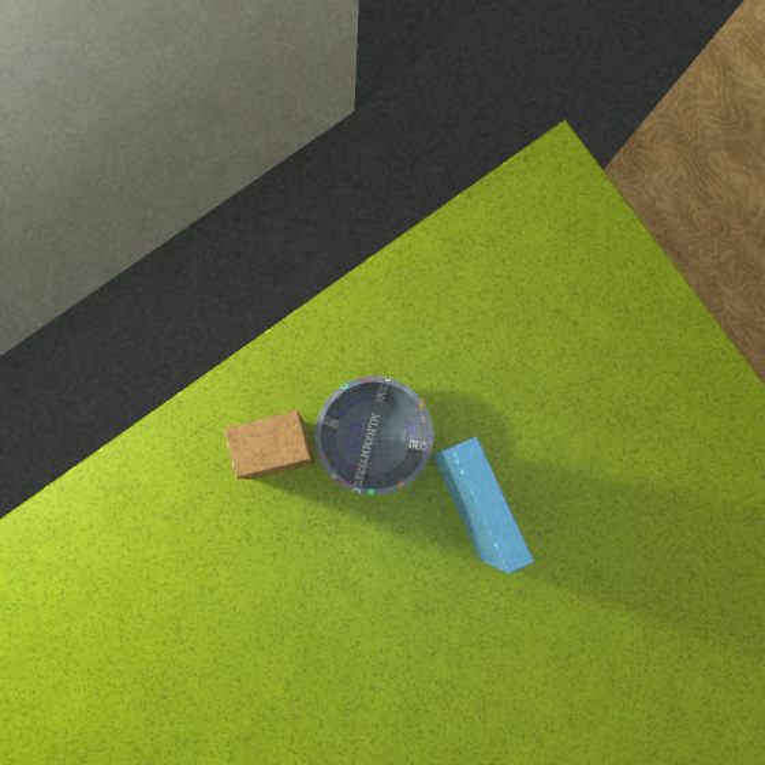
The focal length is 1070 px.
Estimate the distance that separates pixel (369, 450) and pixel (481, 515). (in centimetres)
16
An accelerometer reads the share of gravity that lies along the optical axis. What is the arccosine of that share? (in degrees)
6
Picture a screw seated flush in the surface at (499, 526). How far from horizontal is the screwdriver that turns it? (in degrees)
90
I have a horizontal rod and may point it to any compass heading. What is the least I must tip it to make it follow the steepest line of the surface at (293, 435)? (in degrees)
0
